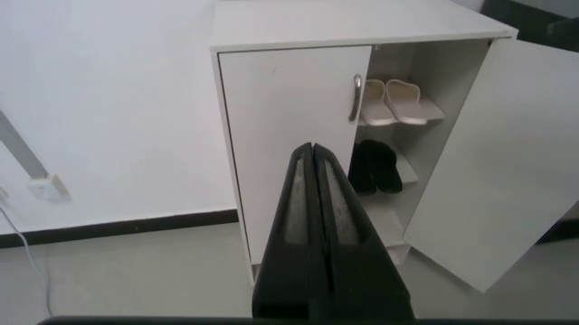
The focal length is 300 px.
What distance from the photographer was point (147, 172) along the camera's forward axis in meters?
0.959

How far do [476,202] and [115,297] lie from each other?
3.694 feet

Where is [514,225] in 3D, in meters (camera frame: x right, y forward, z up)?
(0.523, 0.676, -0.135)

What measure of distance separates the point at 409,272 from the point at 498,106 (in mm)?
676

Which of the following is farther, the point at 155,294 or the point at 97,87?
the point at 155,294

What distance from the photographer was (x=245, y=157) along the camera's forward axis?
57.6cm

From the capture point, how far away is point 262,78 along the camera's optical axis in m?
0.477

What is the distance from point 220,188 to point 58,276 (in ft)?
2.105

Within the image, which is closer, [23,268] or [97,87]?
[97,87]

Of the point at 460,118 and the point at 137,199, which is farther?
the point at 137,199

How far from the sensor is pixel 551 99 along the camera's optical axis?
20.53 inches

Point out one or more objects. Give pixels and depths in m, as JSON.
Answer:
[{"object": "shut door", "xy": [289, 134], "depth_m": 0.566}]

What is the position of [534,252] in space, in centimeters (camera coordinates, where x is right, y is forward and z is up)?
(92.4, 109.7, -32.1)

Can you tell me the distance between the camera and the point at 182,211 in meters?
1.099

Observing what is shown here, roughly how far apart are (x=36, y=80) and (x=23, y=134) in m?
0.189

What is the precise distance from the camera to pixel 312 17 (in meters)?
0.535

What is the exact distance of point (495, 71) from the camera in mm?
559

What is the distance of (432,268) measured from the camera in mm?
1055
